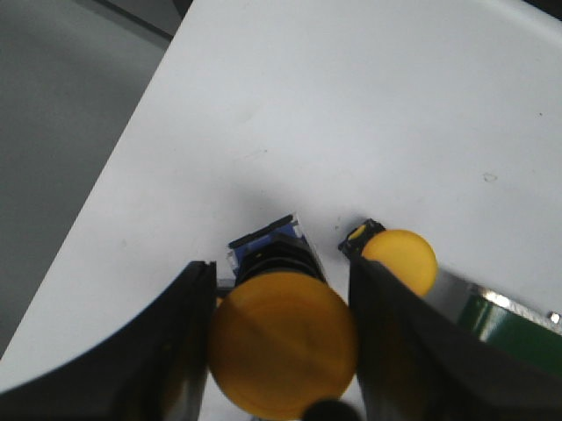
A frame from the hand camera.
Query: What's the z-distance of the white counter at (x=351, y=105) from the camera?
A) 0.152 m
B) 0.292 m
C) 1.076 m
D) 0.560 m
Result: B
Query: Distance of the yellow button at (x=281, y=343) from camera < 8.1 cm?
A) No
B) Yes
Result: A
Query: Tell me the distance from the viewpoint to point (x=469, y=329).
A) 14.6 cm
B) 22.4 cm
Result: B
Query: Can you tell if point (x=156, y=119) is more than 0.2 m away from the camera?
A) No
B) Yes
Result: B
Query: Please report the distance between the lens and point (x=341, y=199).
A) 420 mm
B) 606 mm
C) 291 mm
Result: C
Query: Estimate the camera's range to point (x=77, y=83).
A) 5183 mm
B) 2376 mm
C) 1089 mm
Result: C
